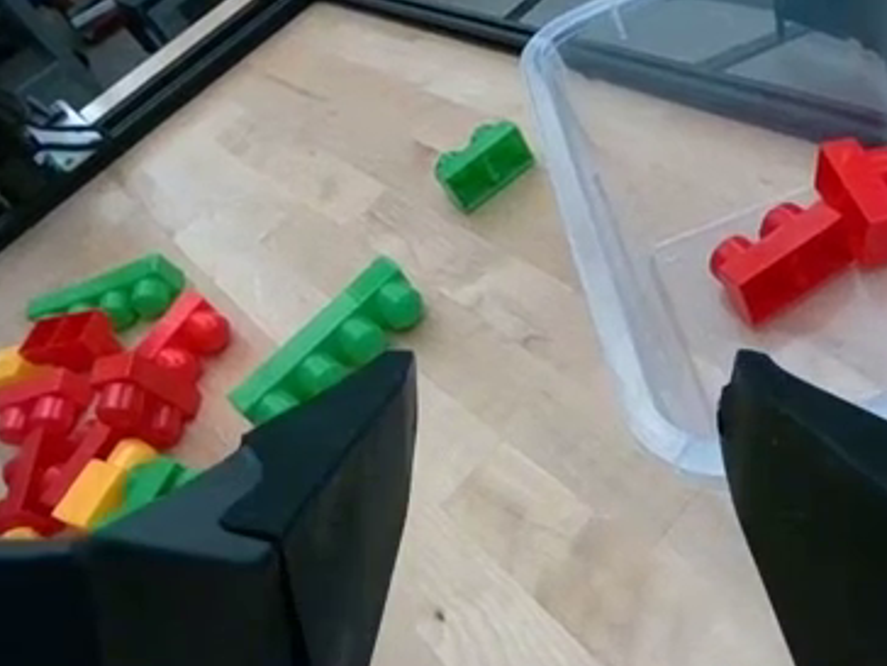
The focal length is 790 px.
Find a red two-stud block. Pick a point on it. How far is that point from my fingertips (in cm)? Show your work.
Where the fingertips would meet: at (576, 377), depth ≈ 10.9 cm
Red two-stud block: at (71, 337), depth ≈ 56.8 cm
Ahead = object depth - fingertip depth = 56.8 - 10.9 = 45.9 cm
Right of the fingertips ≈ -32.1 cm
Down from the fingertips ≈ 5.0 cm
Total distance = sqrt(ahead^2 + right^2 + down^2) = sqrt(45.9^2 + (-32.1)^2 + 5.0^2) = 56.2 cm
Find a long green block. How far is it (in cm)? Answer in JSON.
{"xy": [132, 291], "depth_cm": 59.8}
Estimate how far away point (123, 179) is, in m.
0.786
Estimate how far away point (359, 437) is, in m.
0.075
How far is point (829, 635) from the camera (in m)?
0.078
